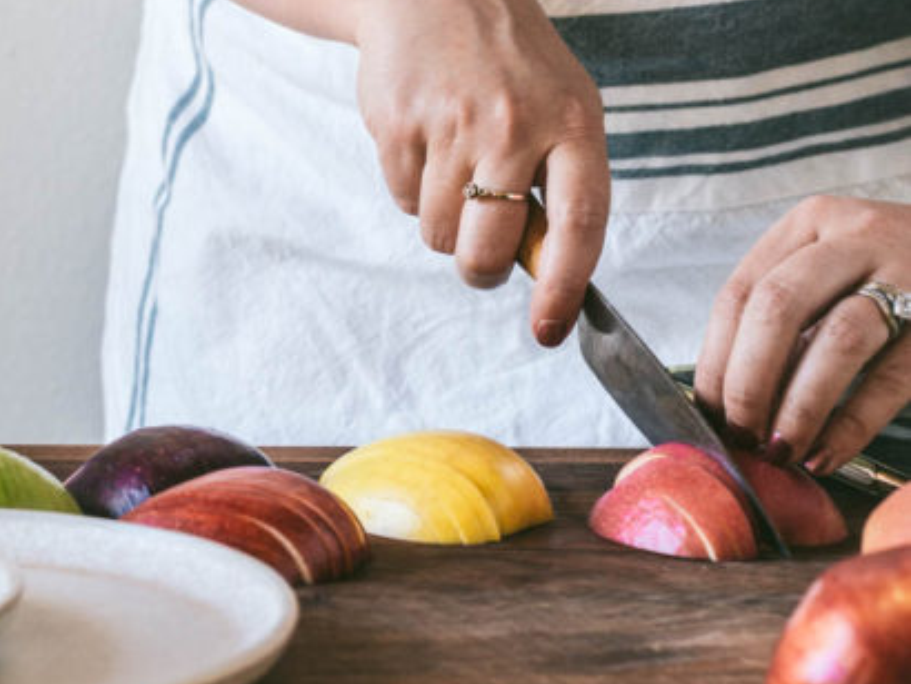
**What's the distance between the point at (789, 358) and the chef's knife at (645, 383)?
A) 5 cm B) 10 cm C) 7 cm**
C

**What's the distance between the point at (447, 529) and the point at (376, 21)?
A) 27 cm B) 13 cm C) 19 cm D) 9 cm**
C

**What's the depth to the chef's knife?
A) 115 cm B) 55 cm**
A

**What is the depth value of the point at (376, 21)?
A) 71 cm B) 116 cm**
B

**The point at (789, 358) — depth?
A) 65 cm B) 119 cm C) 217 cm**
B

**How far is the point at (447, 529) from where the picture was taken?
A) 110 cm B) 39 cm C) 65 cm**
A

